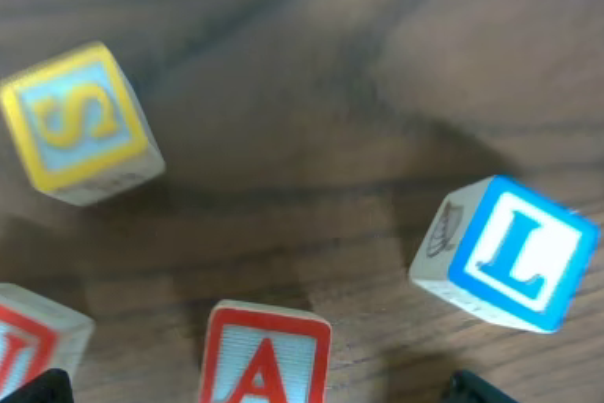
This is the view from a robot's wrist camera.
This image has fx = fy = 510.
Query: After applying np.flipud to the image, which would appear higher, the cube seen at <268, 342> or the block seen at <508, 244>?
Result: The cube
Query: If this image were projected onto a thin translucent screen, which side of the block seen at <508, 244> would the cube seen at <268, 342> seem to be on, left or right, to someone standing behind the screen?
Result: Right
Query: To give the cube seen at <268, 342> more sideways clearance from the block seen at <508, 244>, which way should the cube seen at <268, 342> be slid in the image, right or left?
Result: Left
